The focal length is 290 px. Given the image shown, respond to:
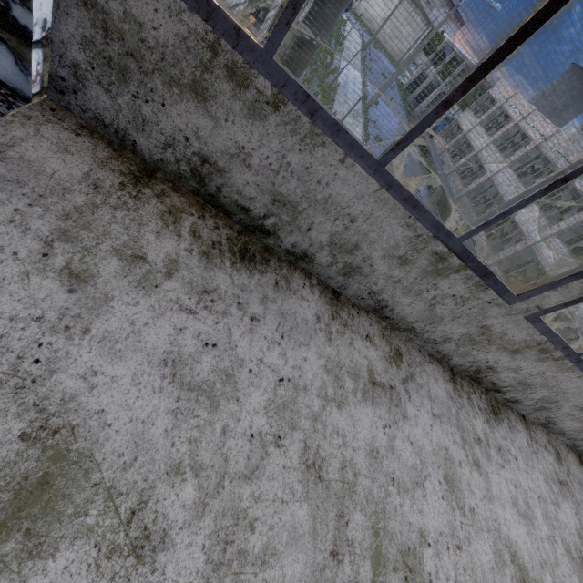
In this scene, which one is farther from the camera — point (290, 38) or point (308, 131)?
point (290, 38)

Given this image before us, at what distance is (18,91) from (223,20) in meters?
1.06

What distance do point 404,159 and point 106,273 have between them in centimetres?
2961

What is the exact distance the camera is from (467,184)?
116 feet

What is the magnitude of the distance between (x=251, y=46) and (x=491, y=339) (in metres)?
2.65

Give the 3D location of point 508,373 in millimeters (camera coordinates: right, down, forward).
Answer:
(2099, 788, 2816)

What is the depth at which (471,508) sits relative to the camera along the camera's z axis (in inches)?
81.4

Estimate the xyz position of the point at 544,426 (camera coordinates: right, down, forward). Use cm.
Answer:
(314, 168, 362)

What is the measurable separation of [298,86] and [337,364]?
154 cm

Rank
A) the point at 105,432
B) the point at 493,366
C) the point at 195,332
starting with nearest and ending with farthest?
the point at 105,432, the point at 195,332, the point at 493,366

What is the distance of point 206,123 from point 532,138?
31.7 m

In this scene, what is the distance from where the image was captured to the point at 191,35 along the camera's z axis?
1220 millimetres

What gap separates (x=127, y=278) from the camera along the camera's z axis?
52.0 inches

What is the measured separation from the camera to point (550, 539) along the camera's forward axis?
99.9 inches

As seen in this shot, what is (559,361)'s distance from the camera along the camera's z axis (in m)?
2.55

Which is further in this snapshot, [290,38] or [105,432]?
[290,38]

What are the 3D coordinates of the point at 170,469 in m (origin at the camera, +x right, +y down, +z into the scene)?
(-0.45, 0.67, 1.09)

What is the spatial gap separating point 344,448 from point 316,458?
0.22 m

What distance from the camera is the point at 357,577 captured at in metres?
1.34

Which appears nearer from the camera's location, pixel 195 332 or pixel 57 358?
pixel 57 358

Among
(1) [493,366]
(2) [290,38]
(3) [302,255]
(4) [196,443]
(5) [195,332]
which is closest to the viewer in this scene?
(4) [196,443]

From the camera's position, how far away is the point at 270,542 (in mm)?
1186

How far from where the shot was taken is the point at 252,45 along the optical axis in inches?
47.6
